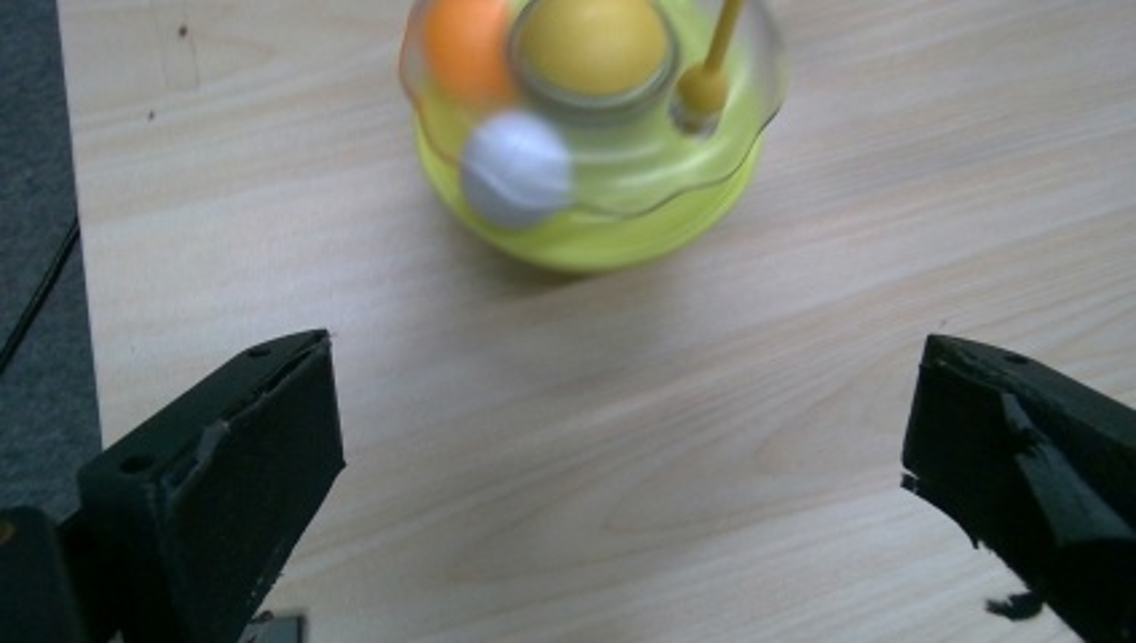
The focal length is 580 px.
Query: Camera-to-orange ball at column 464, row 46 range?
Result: ~125 mm.
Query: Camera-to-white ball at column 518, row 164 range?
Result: ~119 mm.
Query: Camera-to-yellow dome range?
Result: ~122 mm.
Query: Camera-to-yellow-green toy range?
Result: ~120 mm.
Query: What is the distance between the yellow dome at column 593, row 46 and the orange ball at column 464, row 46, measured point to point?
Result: ~28 mm.
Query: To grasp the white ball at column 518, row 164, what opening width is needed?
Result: ~22 mm.
